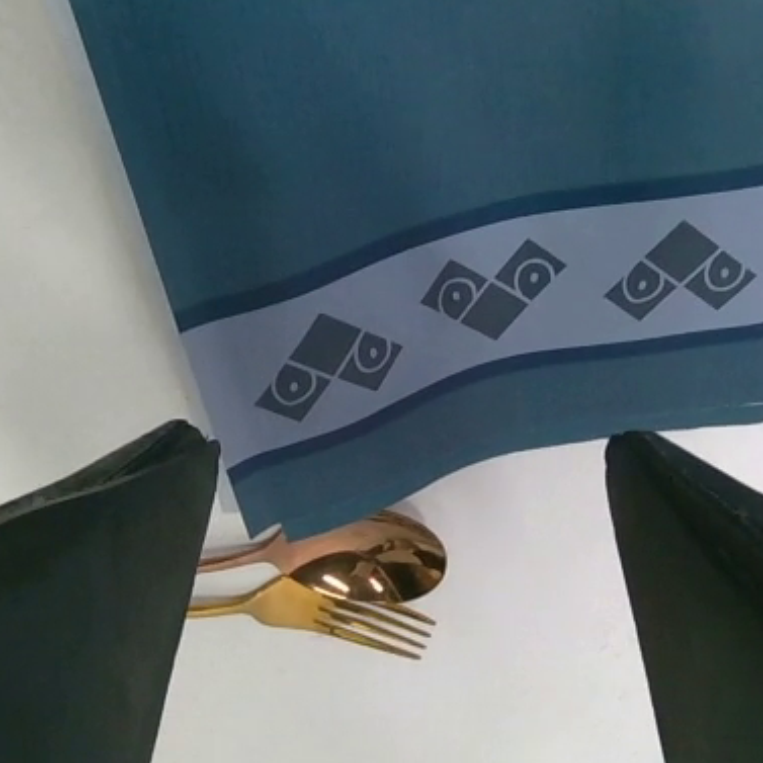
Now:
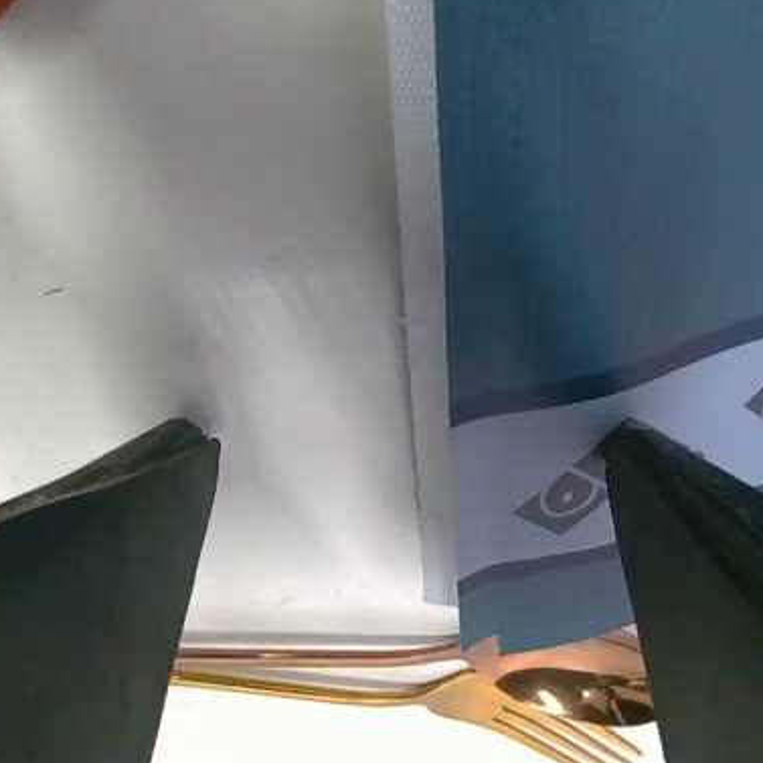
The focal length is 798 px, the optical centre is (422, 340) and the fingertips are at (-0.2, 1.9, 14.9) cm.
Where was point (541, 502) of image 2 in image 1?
[274, 393]
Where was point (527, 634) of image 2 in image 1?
[304, 521]
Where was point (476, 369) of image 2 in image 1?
[188, 284]
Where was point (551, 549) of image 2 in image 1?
[297, 436]
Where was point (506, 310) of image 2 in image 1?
[200, 232]
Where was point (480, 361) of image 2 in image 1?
[190, 277]
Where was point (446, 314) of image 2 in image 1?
[150, 243]
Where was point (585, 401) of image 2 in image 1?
[283, 302]
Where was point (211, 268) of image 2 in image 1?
out of view
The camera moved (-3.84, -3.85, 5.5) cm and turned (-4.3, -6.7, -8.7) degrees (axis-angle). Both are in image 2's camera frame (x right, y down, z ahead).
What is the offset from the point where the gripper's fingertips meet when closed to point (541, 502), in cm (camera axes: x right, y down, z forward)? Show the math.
Match in image 1: (274, 393)
Lens distortion: small
Without the rotation = (274, 393) rotated by (4.3, 6.7, 8.7) degrees = (367, 317)
Disparity in y = 317 − 502 = -185 px
Pixels from centre = 317 − 340 = -23 px
Depth = (focal length × move down − pixels from centre × move ahead) / disparity = (798 × (-3.85) − (-23) × 5.5) / (-185) = (-3072.3 − (-126.5)) / (-185) = -2945.8 / (-185) = 15.9 cm
Right of the camera = (x − centre x) × depth / focal length = (541 − 422) × 15.9 / 798 = 2.4 cm
Down from the camera = (y − centre y) × depth / focal length = (502 − 340) × 15.9 / 798 = 3.2 cm
Offset = (right, down, depth) − fingertips = (2.4, 3.2, 15.9) − (-0.2, 1.9, 14.9) = (2.6, 1.3, 1.0) cm
Between the fingers? maybe
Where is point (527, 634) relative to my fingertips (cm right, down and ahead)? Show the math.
Match in image 1: (304, 521)
Lens distortion: small
Without the rotation = (304, 521) rotated by (4.3, 6.7, 8.7) degrees = (378, 445)
Disparity in y = 445 − 634 = -189 px
Pixels from centre = 445 − 340 = 105 px
Depth = (focal length × move down − pixels from centre × move ahead) / disparity = (798 × (-3.85) − 105 × 5.5) / (-189) = (-3072.3 − 577.5) / (-189) = -3649.8 / (-189) = 19.3 cm
Right of the camera = (x − centre x) × depth / focal length = (527 − 422) × 19.3 / 798 = 2.5 cm
Down from the camera = (y − centre y) × depth / focal length = (634 − 340) × 19.3 / 798 = 7.1 cm
Offset = (right, down, depth) − fingertips = (2.5, 7.1, 19.3) − (-0.2, 1.9, 14.9) = (2.7, 5.2, 4.4) cm
Between the fingers? no
